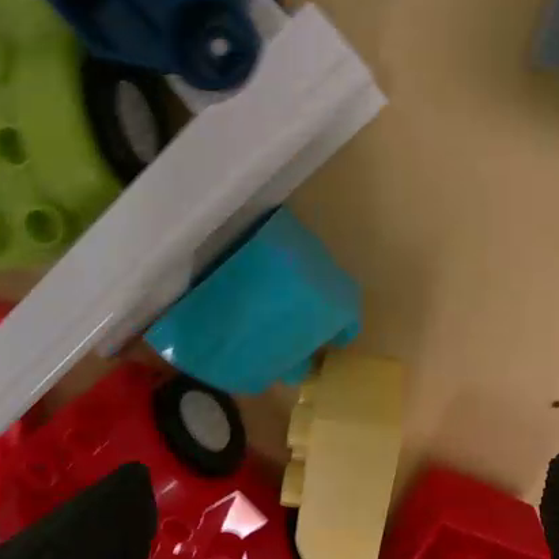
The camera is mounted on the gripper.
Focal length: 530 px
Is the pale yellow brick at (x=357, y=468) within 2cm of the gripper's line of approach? Yes.
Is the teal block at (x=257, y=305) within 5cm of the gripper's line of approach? Yes.
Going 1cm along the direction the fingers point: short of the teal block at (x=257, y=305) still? Yes.
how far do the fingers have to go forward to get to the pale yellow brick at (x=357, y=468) About 0.5in along the axis.
